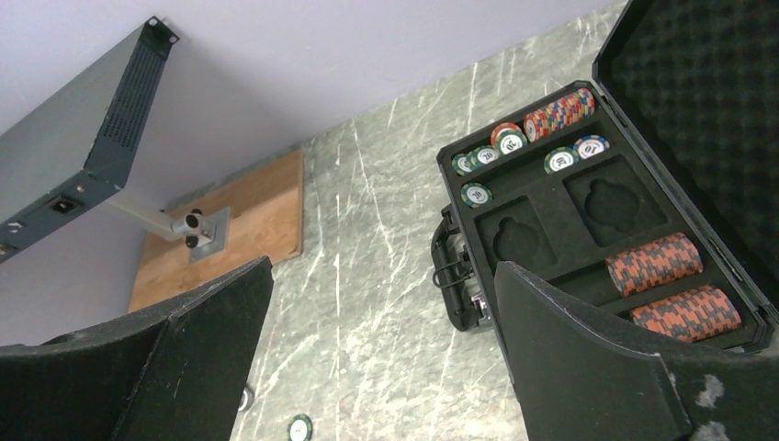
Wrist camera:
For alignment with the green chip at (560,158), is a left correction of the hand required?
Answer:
no
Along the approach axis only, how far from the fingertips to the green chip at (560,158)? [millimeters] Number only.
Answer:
278
